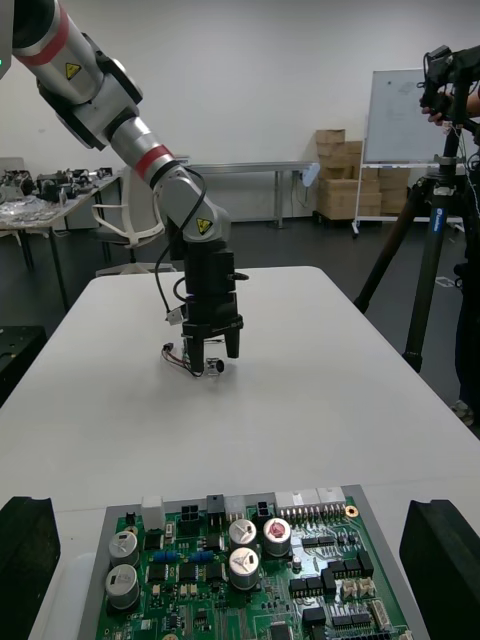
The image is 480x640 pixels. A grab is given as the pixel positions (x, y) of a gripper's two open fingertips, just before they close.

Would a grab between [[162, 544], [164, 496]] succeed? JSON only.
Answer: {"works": true}

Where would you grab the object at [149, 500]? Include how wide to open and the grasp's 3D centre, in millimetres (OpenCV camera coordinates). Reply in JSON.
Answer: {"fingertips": [[134, 524], [175, 520]], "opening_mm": 28, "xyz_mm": [-54, 138, 268]}

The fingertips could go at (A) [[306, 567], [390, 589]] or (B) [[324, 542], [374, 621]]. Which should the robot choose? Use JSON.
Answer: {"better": "A", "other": "slips"}

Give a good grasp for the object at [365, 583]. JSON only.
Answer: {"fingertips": [[309, 565], [387, 590]]}

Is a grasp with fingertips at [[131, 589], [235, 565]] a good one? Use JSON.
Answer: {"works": false, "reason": "finger_hits_object"}

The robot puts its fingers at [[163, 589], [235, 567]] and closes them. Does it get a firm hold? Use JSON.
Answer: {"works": false, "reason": "misses"}

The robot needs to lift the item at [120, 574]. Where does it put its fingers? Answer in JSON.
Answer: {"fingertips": [[69, 598], [178, 586]]}

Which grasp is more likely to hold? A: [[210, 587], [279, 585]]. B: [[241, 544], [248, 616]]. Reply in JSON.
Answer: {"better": "A", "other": "finger_hits_object"}

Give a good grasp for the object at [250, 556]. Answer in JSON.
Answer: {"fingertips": [[240, 610], [241, 516]]}

